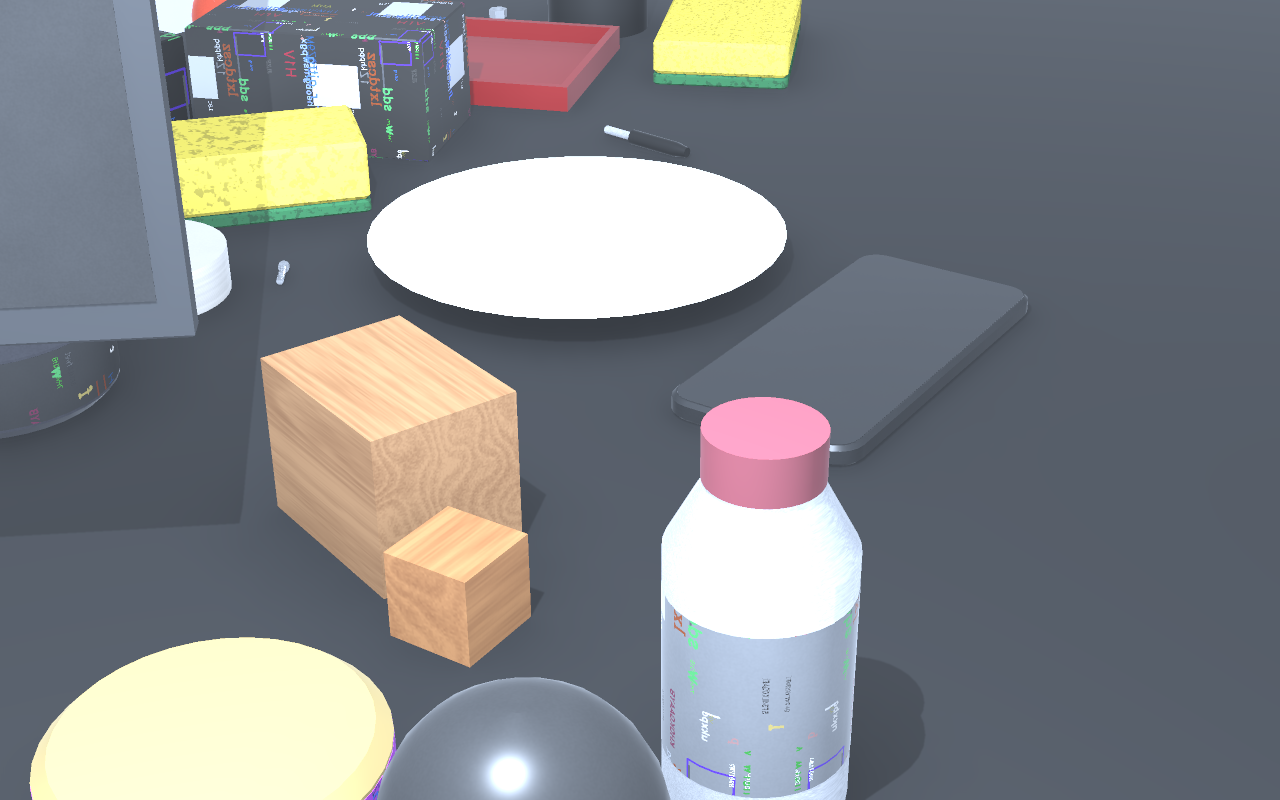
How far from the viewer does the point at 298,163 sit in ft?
2.580

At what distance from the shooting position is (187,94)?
0.912m

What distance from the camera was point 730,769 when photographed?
0.429 m

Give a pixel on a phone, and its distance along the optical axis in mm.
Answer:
(861, 349), 662 mm

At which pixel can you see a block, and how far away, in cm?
[458, 585], 49.2 cm

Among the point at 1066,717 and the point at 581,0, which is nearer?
the point at 1066,717

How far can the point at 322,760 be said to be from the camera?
414 mm

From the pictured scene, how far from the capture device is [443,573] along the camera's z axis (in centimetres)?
49.4

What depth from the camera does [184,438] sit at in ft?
2.039

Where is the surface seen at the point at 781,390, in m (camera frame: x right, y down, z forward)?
(0.050, -0.003, 0.633)

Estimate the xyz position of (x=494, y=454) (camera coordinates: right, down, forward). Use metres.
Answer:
(-0.044, 0.017, 0.539)

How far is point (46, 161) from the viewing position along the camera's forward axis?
46.1cm

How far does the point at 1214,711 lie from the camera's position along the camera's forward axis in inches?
19.06

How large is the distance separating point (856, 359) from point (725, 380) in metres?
0.052

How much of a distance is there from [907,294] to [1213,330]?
0.119m

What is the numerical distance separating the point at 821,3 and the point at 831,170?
29.3 cm

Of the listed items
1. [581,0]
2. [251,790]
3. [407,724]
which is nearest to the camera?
[251,790]

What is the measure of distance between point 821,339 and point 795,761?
267 millimetres

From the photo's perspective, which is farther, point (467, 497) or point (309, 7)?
point (309, 7)
